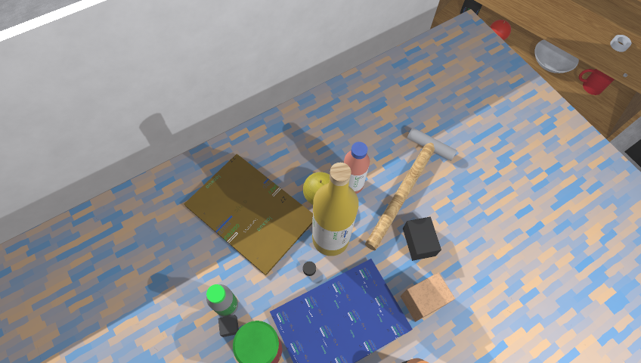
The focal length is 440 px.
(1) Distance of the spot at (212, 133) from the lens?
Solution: 47 inches
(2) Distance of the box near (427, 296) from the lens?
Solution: 31 inches
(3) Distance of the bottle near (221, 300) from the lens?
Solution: 29 inches
